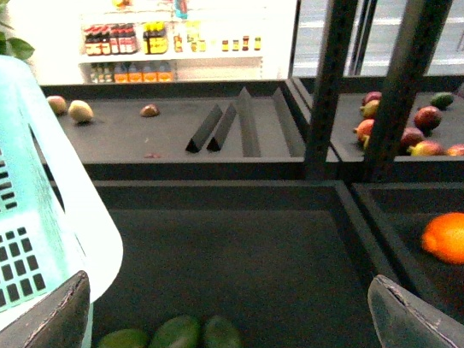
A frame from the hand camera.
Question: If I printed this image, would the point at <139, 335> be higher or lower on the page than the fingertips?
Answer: Lower

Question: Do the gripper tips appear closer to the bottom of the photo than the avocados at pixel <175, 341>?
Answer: No

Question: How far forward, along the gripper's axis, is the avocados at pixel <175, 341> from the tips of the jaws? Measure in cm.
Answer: 24.3 cm

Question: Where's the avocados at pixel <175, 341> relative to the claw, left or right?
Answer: Left

